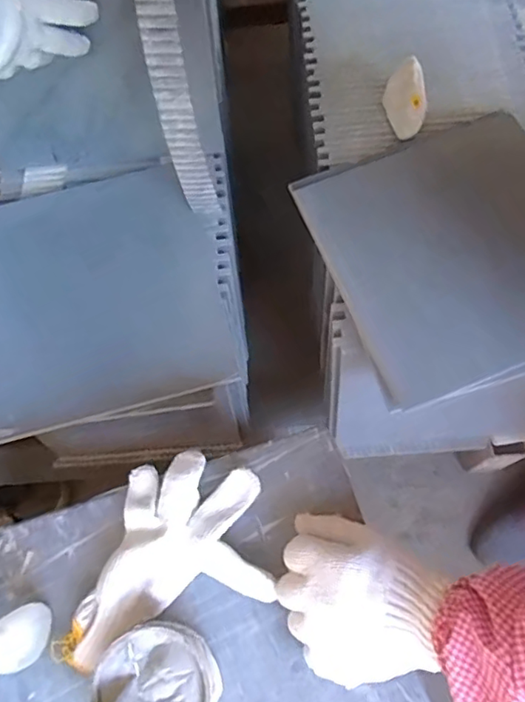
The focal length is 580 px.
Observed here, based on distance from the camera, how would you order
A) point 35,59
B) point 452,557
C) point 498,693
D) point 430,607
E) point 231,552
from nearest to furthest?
1. point 498,693
2. point 430,607
3. point 231,552
4. point 35,59
5. point 452,557

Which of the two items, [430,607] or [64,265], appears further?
[64,265]

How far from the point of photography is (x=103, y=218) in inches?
30.15

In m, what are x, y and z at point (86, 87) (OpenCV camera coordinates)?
(-0.198, -0.296, 0.642)

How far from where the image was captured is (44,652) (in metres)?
0.450

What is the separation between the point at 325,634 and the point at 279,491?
4.45 inches

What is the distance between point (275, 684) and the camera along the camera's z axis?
43.3 cm

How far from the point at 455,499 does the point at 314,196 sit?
0.629 metres

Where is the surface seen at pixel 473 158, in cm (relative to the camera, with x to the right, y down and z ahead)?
(26.6, -24.2, 72.8)

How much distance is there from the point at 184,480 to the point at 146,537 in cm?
5.1

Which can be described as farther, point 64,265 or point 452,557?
point 452,557

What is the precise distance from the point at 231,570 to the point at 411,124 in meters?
0.600

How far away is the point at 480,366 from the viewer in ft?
2.055

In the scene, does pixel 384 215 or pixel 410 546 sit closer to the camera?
pixel 384 215

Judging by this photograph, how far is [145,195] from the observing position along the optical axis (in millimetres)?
771

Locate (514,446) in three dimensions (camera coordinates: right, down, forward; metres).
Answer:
(0.401, 0.152, 0.938)

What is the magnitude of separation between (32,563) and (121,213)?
46.3 cm

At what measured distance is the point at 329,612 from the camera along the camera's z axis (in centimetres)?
40.2

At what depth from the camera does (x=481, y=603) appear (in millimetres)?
363

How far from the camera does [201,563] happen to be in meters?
0.453

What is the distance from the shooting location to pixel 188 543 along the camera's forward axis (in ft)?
1.487

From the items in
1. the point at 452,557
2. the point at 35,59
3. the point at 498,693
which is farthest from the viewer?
the point at 452,557

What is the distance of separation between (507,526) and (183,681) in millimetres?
788
